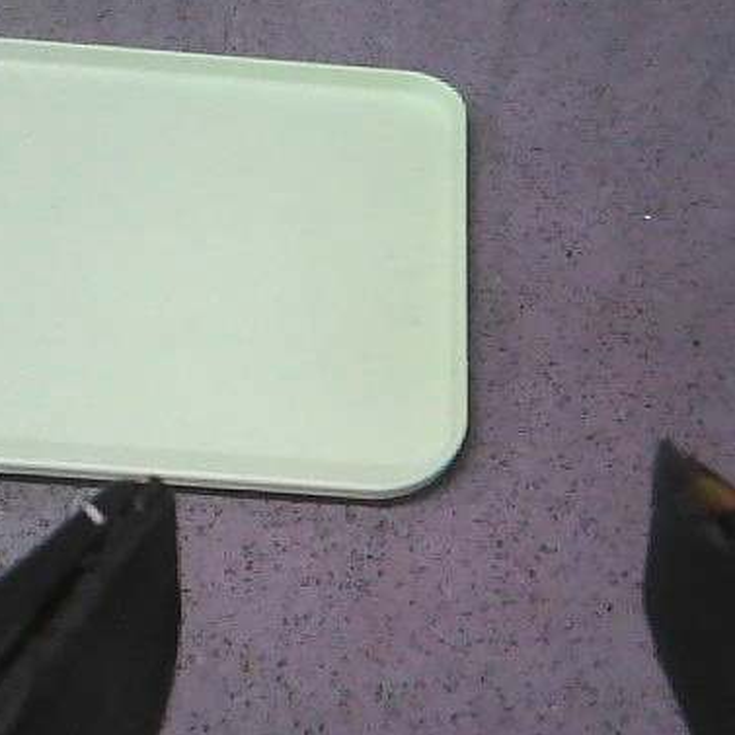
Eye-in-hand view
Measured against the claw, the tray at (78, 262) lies left.
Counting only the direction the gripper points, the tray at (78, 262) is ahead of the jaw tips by 287 mm.
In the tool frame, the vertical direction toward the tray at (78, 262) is down.
